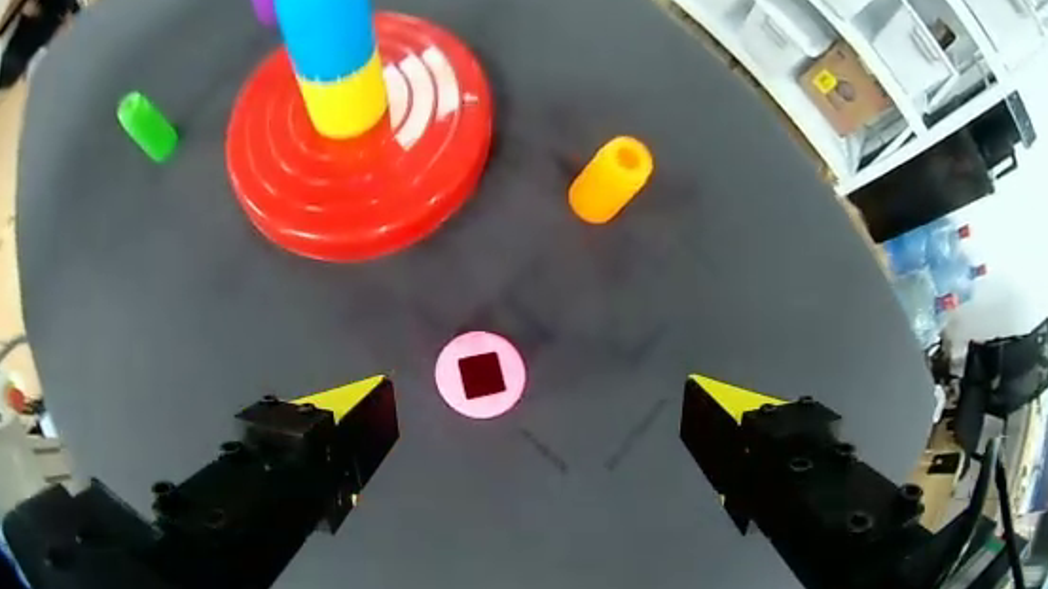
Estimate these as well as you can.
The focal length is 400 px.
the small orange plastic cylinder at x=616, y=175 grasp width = 1.1 inches
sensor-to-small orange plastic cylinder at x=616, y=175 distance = 7.6 inches
